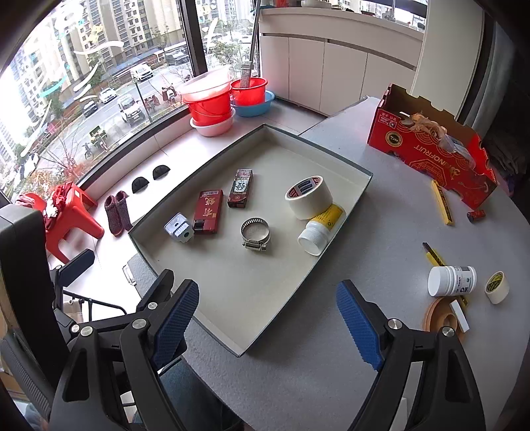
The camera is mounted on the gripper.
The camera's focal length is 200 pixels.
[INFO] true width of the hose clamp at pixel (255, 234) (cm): 3.6
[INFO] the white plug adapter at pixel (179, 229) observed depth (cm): 23.2
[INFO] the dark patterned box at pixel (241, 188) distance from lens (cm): 28.0
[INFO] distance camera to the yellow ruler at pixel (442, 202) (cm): 26.5
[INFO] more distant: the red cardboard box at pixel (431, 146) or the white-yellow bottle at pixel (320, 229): red cardboard box
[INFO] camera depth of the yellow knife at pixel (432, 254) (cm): 22.1
